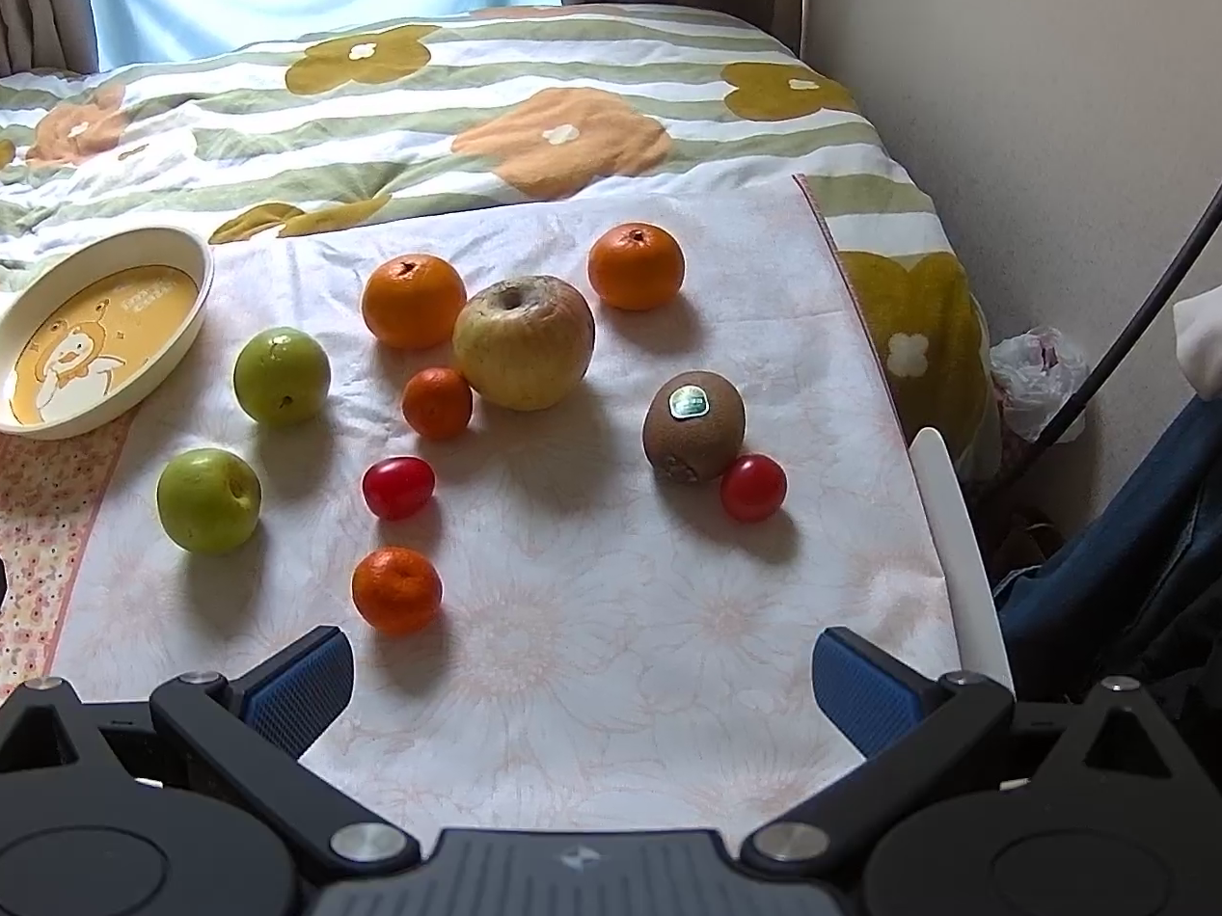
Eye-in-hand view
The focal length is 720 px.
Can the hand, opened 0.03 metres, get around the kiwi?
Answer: no
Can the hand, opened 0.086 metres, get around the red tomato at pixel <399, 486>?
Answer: yes
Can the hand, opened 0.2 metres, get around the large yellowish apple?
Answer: yes
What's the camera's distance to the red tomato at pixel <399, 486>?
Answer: 0.329 metres
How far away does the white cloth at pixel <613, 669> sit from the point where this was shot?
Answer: 0.296 metres
